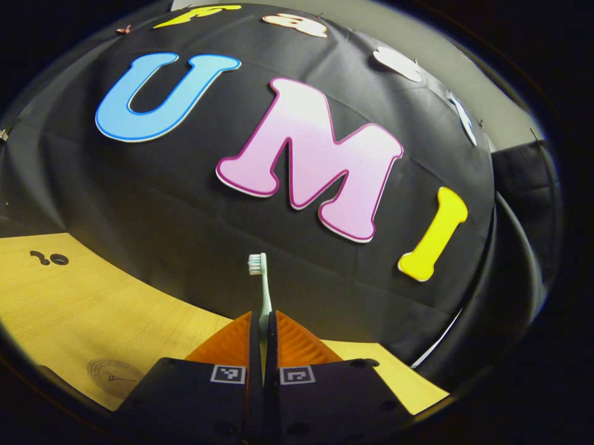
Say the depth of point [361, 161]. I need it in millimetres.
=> 382 millimetres
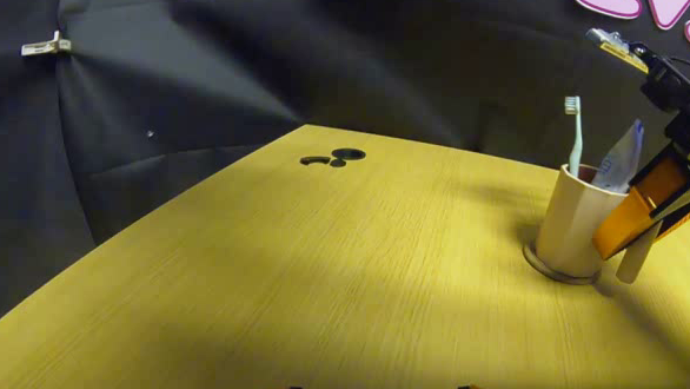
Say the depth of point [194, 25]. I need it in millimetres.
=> 575 millimetres
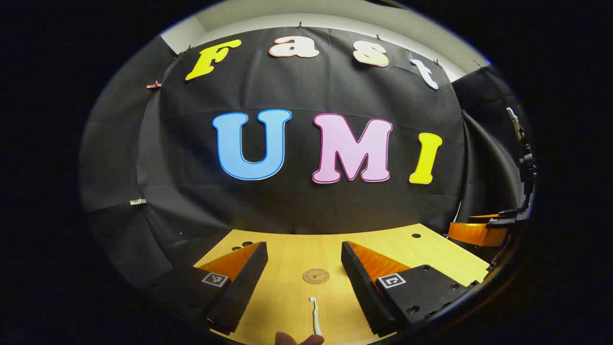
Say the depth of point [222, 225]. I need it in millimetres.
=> 667 millimetres
